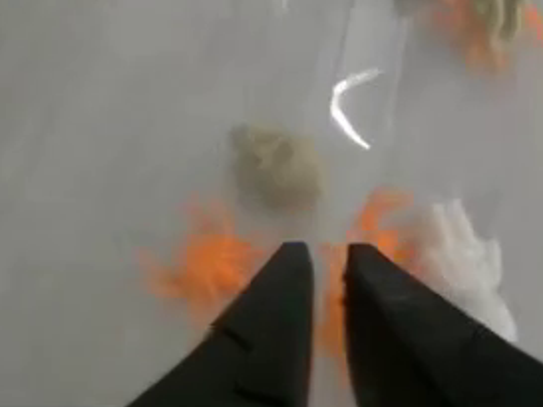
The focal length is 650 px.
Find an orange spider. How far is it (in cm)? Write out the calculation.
Position in the image: (209, 274)
Edge pixels: (166, 297), (233, 233)
Size in the image = sqrt((233 - 166)**2 + (297 - 233)**2) = 93 px
Physical size ~ 2.2 cm
Distance from the camera = focal length * physical size / size in the image = 650 * 2.2 / 93 = 15.4 cm
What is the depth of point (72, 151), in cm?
17.1
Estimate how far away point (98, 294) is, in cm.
14.9
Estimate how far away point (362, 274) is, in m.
0.093
